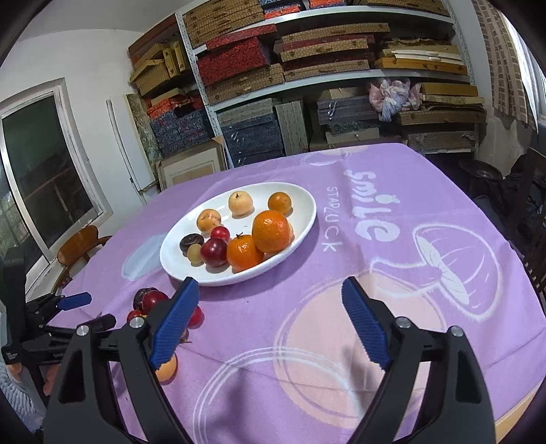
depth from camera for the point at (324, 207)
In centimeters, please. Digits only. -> 34.9
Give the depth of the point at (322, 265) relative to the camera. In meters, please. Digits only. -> 0.244
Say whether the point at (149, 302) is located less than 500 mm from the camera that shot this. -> Yes.
